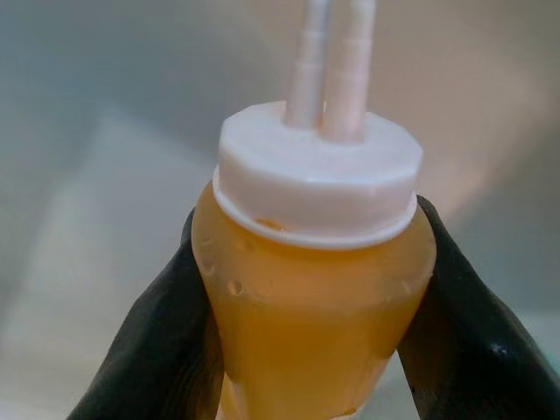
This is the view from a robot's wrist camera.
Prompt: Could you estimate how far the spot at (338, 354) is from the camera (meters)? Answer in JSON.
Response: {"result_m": 0.061}

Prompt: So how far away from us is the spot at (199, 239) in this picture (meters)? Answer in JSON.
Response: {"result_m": 0.061}

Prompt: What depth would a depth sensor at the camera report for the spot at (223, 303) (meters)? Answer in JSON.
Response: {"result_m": 0.058}

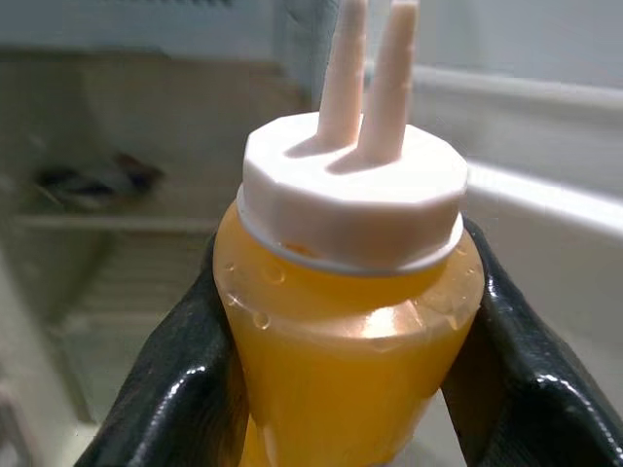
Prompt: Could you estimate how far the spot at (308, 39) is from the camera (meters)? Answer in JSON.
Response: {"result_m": 0.370}

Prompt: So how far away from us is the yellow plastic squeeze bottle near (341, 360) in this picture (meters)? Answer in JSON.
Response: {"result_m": 0.056}

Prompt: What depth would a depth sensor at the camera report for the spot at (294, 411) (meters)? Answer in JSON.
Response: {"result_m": 0.065}

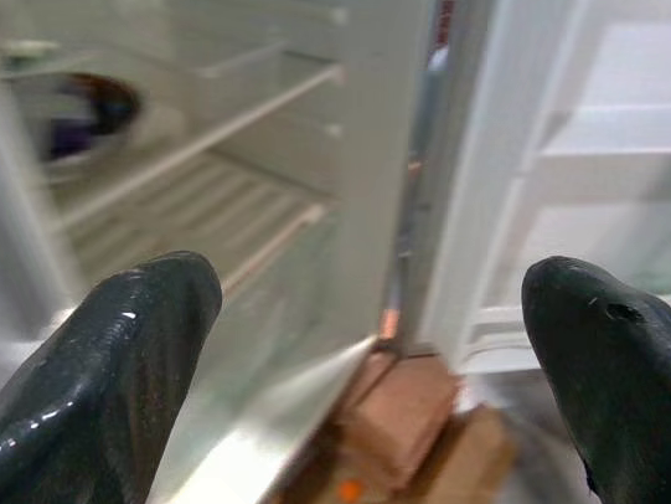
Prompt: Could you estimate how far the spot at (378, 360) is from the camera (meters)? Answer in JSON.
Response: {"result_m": 0.807}

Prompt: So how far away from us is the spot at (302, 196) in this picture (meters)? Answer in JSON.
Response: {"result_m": 0.643}

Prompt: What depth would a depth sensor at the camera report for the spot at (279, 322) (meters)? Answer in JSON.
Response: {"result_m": 0.740}

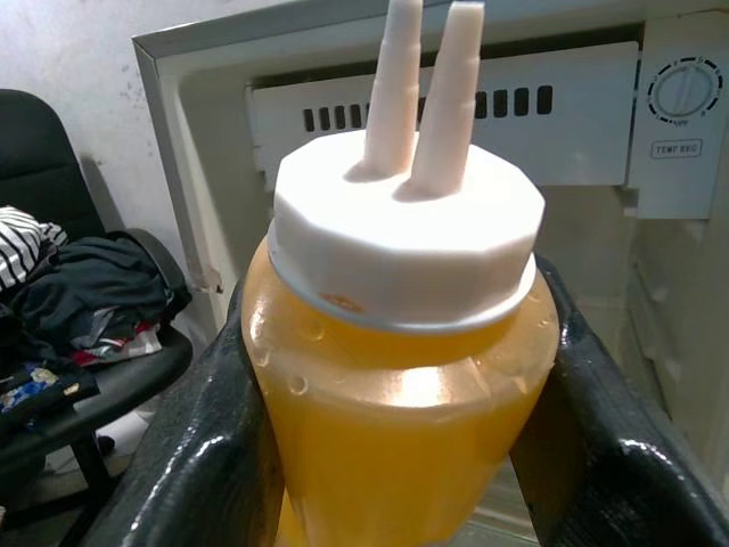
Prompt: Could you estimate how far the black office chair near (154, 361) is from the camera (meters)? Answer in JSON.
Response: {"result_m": 0.911}

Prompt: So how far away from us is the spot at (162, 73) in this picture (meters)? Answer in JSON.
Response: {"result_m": 0.370}

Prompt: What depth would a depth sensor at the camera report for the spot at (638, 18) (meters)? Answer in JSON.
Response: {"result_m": 0.274}

